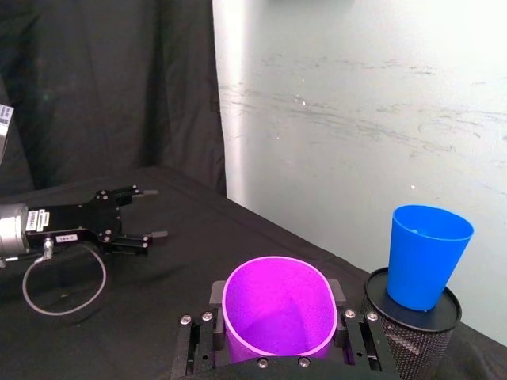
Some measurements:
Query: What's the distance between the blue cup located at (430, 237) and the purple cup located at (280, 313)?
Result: Estimated: 14.7 centimetres.
